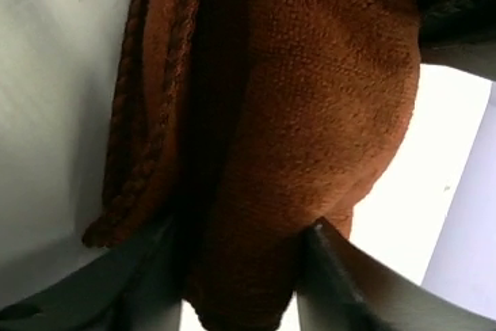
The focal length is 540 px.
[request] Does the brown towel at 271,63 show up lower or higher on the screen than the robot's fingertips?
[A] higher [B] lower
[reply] [A] higher
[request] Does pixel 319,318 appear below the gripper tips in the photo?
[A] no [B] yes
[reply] [B] yes
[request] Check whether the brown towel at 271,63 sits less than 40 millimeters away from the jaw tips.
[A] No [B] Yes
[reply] [A] No
